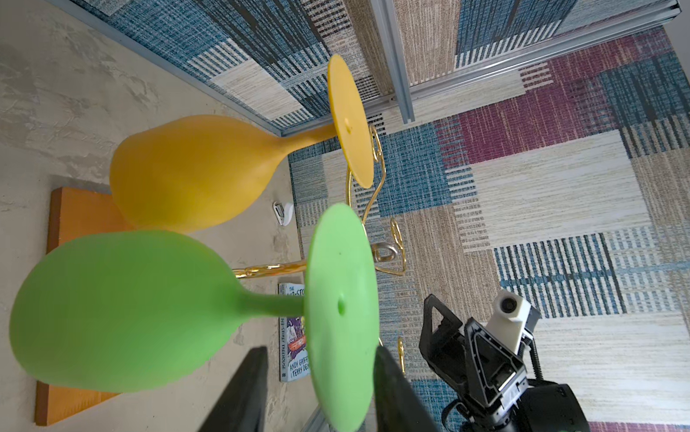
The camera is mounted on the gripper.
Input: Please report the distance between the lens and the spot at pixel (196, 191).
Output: It's 176 millimetres away.
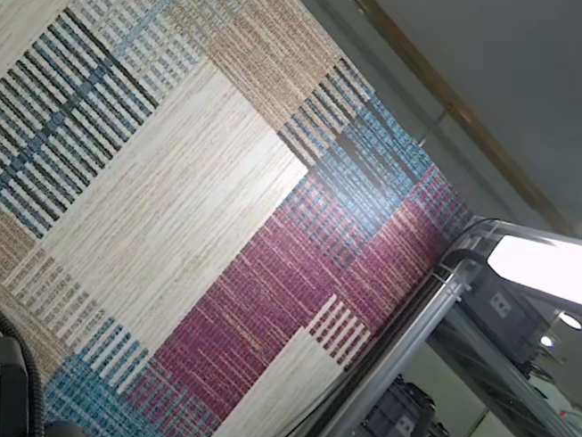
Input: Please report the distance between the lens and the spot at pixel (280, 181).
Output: It's 809 millimetres away.
